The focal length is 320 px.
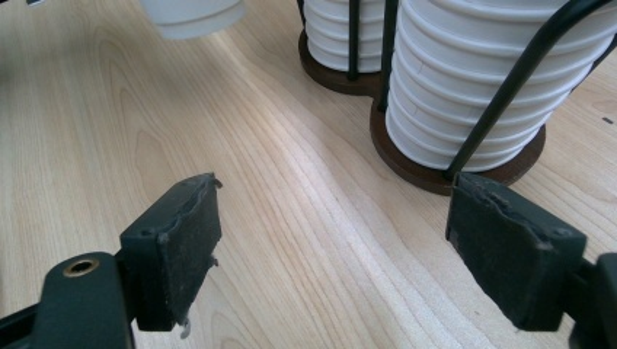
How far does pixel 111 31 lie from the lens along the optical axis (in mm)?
330

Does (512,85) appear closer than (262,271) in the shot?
Yes

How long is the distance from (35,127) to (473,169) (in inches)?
13.47

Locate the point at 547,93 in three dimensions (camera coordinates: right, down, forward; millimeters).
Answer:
(101, -34, 132)

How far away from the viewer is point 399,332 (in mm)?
159

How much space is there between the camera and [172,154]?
9.27 inches

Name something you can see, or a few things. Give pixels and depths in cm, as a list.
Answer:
- table (291, 218): 19.8 cm

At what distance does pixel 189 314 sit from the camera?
176 mm

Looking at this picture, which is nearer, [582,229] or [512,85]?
[512,85]

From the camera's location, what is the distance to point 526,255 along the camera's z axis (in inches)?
2.59

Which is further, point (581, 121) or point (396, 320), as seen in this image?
point (581, 121)

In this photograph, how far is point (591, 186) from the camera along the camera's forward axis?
0.18m

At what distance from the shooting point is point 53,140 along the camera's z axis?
0.26m

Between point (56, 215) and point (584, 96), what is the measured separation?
378 mm

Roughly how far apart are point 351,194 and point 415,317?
7.8cm

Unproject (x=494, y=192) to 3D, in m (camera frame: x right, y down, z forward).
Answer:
(0.048, 0.005, 0.081)

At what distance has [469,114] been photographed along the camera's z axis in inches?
5.66

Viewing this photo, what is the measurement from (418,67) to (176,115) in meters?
0.19
